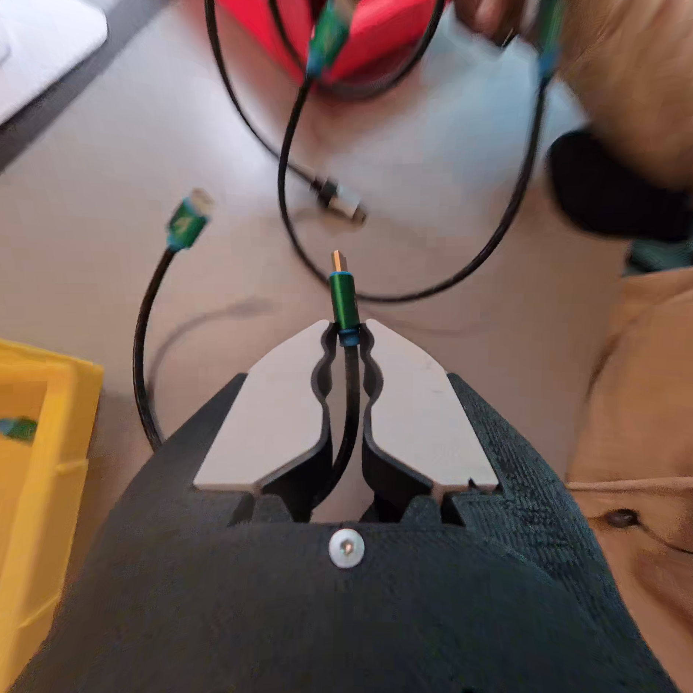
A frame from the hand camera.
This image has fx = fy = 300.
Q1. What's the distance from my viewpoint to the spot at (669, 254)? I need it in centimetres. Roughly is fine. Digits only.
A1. 37

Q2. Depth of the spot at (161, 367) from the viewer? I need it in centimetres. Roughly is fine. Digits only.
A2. 24

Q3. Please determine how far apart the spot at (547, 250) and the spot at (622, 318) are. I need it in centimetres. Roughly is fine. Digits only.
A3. 10

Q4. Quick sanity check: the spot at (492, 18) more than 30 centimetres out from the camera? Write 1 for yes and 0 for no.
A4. 0

